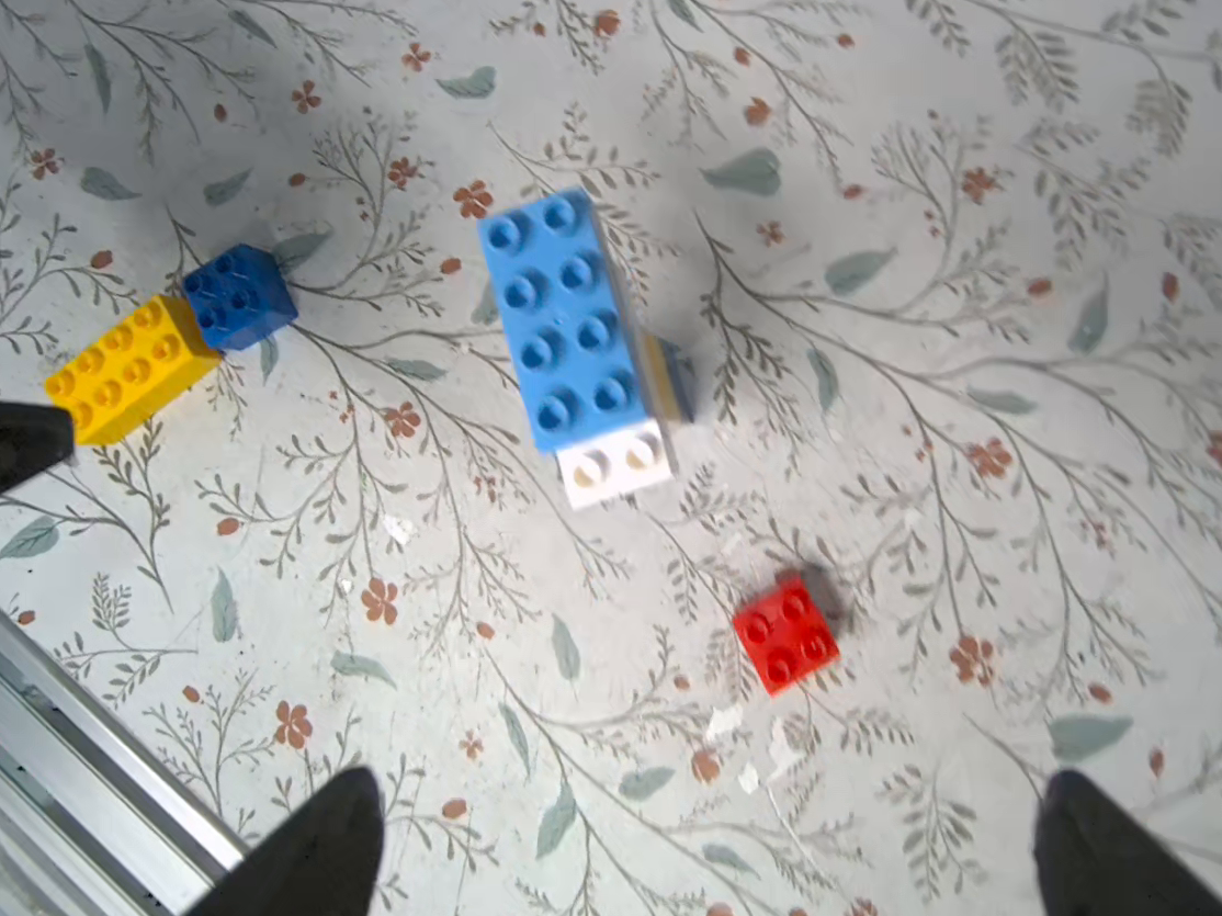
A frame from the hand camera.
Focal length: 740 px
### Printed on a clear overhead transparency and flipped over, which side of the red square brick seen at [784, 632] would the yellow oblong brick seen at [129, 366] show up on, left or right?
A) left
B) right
B

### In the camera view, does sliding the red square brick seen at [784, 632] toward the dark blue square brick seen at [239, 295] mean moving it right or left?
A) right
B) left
B

